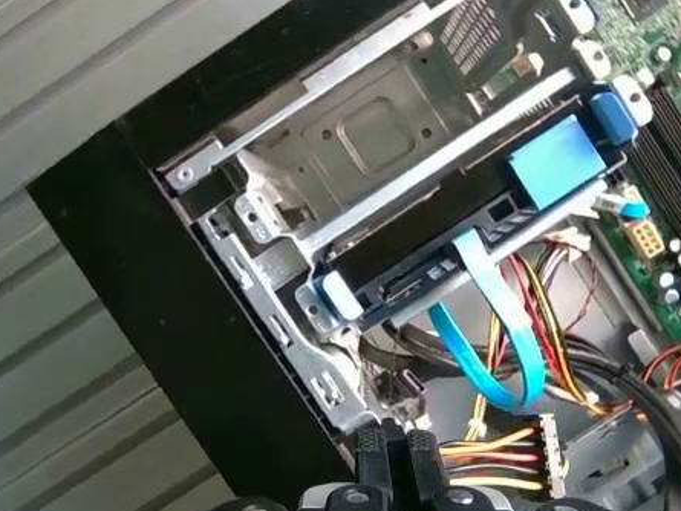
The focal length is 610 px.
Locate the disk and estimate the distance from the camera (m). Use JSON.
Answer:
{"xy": [472, 224], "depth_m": 0.198}

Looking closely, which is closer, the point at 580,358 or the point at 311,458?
the point at 311,458

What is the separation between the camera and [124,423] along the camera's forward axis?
1.215 feet

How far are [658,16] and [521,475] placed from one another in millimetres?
273

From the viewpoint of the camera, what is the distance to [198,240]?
182 millimetres

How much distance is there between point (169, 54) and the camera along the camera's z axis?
0.350 meters

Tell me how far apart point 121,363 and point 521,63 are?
0.280 meters

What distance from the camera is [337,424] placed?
19.0 cm

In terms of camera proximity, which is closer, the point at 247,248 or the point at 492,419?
the point at 247,248

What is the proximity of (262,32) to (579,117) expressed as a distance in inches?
4.08

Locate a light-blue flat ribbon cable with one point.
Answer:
(530, 366)

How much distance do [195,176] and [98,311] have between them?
0.213 metres

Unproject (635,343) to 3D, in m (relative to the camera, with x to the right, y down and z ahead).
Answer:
(0.168, 0.050, 0.340)

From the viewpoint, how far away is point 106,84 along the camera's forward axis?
35.3cm

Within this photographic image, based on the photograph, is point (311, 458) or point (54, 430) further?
point (54, 430)

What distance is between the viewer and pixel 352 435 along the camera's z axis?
191 millimetres

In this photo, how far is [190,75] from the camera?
0.176 metres

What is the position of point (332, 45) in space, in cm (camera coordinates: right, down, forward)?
(-0.2, -6.2, 17.4)

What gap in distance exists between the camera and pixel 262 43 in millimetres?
175
